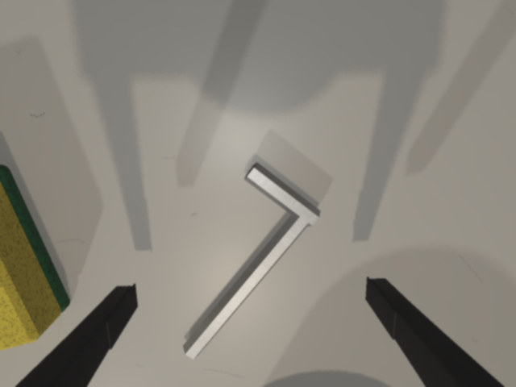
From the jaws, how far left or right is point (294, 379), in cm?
2.1 cm right
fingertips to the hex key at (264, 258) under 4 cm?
yes
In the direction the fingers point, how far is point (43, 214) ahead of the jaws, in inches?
0.8 in
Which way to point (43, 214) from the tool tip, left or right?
left
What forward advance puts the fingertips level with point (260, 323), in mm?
23 mm
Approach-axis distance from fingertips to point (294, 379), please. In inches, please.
0.9 in
